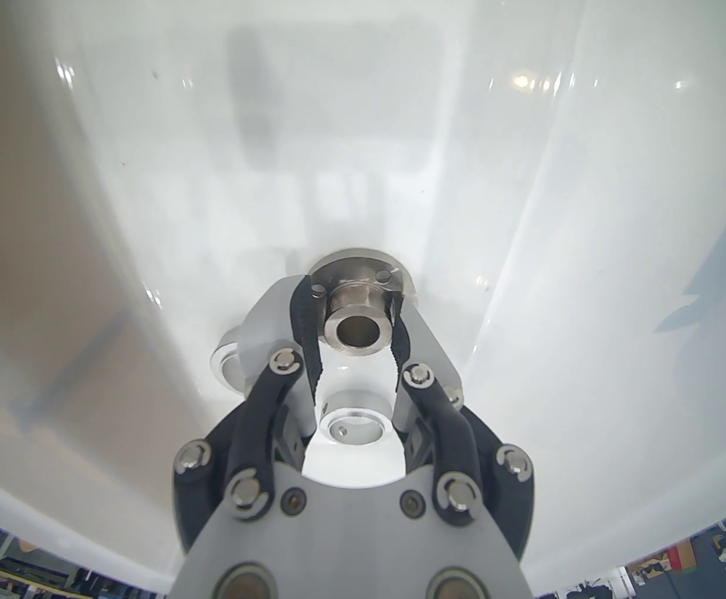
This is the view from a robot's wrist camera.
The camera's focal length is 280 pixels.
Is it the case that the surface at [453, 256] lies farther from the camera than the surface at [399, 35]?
Yep
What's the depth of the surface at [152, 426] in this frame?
144 millimeters
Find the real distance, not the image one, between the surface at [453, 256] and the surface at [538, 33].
78 millimeters
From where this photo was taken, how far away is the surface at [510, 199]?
112 millimeters
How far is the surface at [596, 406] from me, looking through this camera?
191 millimeters
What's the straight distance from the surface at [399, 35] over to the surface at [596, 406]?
242 millimeters
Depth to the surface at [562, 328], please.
150 millimeters
